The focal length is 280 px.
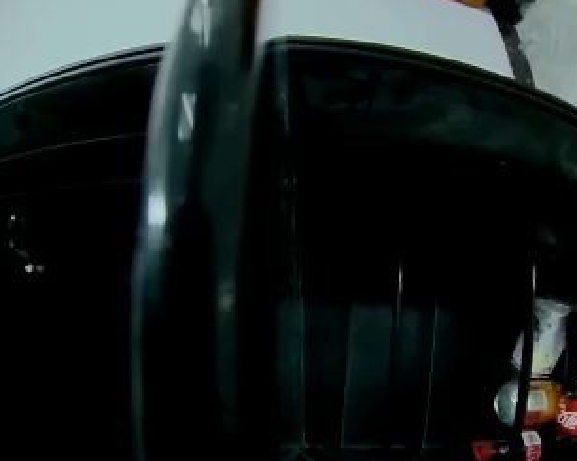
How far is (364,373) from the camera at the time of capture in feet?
1.32

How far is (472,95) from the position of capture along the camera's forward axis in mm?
117

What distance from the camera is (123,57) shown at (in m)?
0.13

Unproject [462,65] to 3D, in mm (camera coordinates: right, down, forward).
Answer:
(74, -77, 112)

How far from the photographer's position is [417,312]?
1.337ft

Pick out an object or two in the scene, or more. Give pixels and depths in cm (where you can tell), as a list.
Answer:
- dark fridge (451, 265)
- shelf (432, 352): 39.1 cm

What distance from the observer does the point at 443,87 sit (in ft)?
0.39

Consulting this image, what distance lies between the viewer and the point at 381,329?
1.359 feet

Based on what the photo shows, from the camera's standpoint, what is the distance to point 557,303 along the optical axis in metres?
0.31

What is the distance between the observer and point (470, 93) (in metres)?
0.12
